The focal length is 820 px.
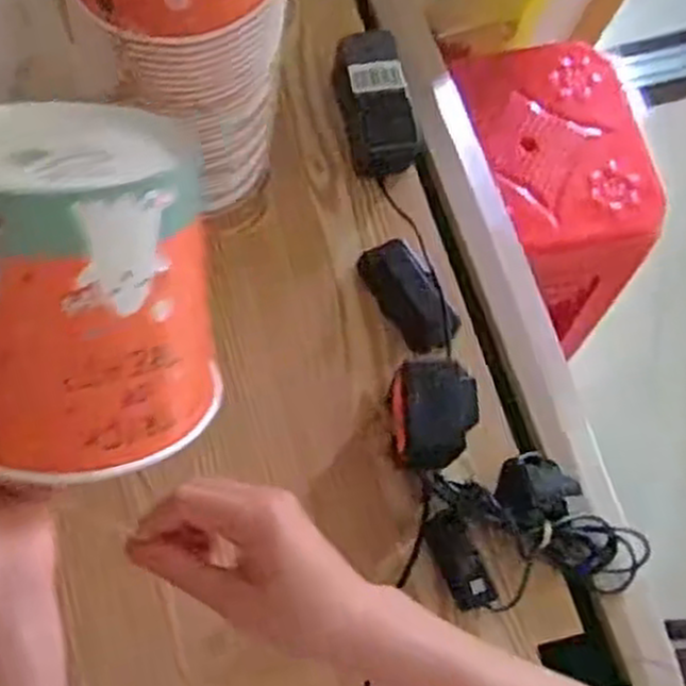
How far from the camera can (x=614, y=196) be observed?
1.060m

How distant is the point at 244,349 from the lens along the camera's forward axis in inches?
28.59

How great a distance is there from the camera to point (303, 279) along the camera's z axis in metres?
0.772

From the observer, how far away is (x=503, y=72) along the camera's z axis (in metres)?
1.134

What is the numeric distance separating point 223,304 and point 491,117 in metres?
0.517

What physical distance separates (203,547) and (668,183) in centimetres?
210.3

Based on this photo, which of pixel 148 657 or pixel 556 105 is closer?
pixel 148 657

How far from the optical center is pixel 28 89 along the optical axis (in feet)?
2.686

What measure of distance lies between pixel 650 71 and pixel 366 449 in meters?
1.920

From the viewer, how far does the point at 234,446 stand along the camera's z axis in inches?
26.86

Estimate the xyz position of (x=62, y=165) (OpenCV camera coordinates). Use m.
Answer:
(-0.127, -0.080, 0.359)

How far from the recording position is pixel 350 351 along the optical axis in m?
0.735

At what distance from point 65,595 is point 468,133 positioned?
1.954 feet

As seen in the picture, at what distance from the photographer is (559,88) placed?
1118 millimetres

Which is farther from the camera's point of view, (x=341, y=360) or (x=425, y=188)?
(x=425, y=188)

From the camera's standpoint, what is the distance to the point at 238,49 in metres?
0.623

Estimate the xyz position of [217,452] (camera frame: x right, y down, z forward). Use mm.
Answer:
(-107, 93, 679)

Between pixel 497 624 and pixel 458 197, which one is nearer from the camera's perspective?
pixel 497 624

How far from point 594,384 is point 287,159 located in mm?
1264

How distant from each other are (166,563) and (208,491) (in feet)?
0.145

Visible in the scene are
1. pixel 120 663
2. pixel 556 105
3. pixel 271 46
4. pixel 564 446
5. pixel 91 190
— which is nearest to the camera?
pixel 91 190

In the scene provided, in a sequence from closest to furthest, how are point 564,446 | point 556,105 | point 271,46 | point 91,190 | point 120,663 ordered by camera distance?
point 91,190 < point 120,663 < point 271,46 < point 564,446 < point 556,105

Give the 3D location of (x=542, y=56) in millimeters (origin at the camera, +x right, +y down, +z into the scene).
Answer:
(239, -356, 1136)
